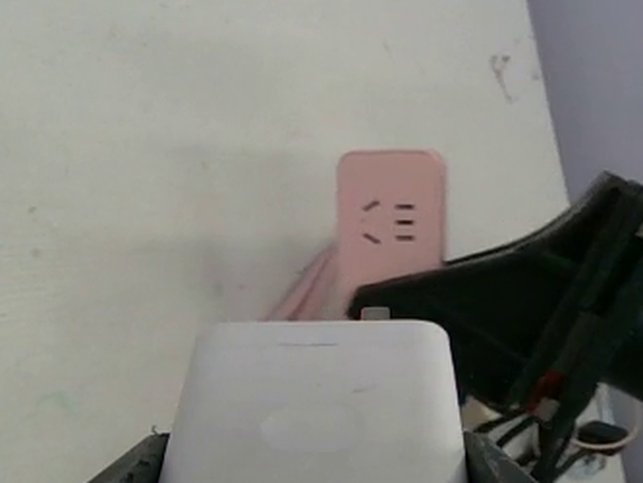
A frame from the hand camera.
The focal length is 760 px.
Which object lies further away from the lens, the surface at (603, 248) or the surface at (336, 101)? Answer in a sentence.
Answer: Between the surface at (603, 248) and the surface at (336, 101), the object deeper in the scene is the surface at (336, 101).
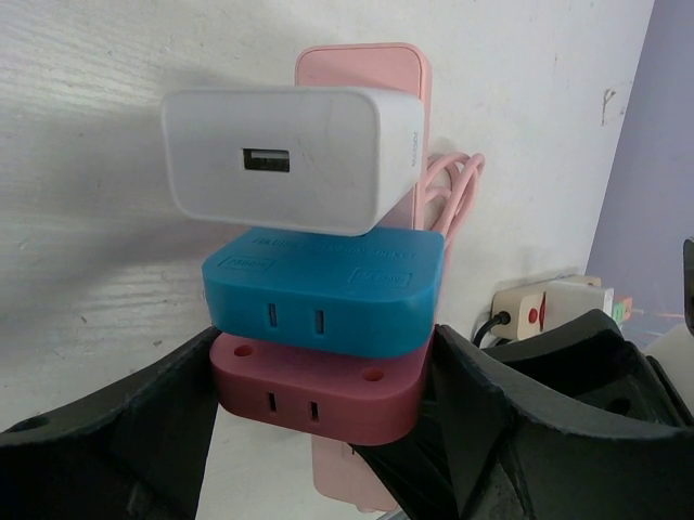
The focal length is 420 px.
Which object lies further away from the lens, the surface at (86, 24) or the surface at (155, 358)? Answer in a sentence.
Answer: Between the surface at (86, 24) and the surface at (155, 358), the object deeper in the scene is the surface at (155, 358).
